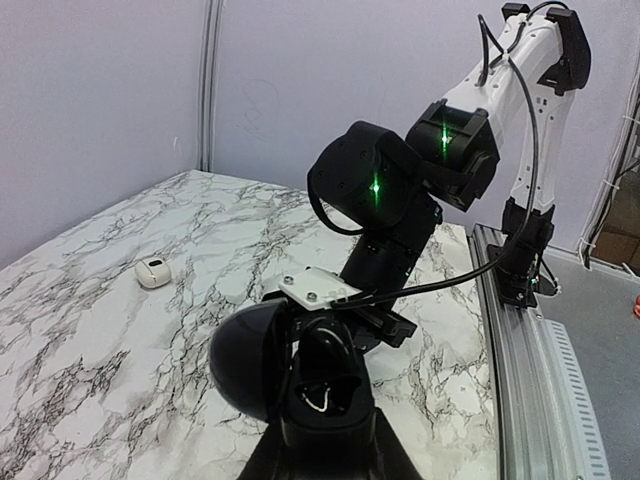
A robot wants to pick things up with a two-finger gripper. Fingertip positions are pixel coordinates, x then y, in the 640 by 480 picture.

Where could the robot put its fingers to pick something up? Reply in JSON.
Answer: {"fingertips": [[129, 281], [178, 272]]}

